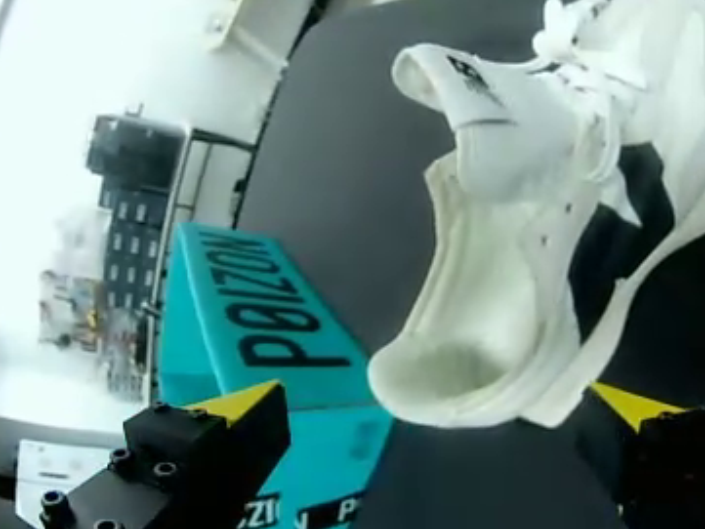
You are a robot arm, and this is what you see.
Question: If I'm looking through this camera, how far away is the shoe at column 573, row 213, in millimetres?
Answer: 140 mm

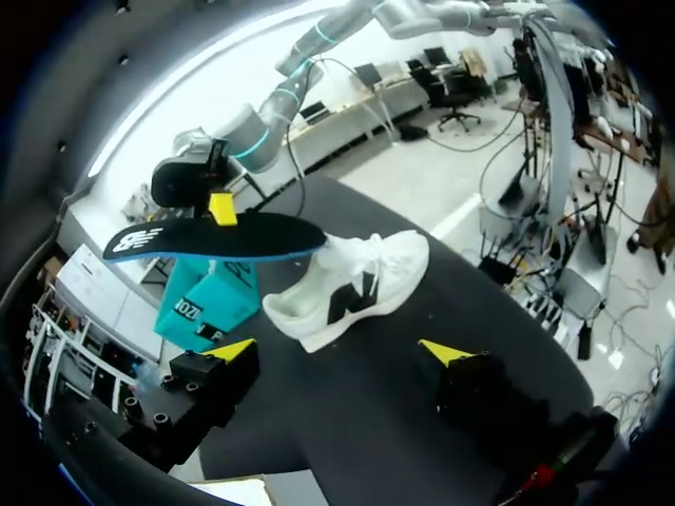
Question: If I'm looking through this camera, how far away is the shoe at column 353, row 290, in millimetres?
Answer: 328 mm

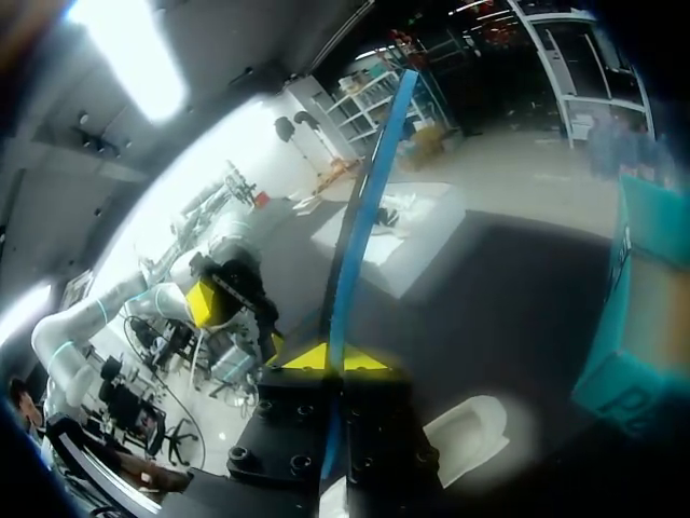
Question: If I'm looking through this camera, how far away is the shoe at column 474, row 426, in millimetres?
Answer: 148 mm

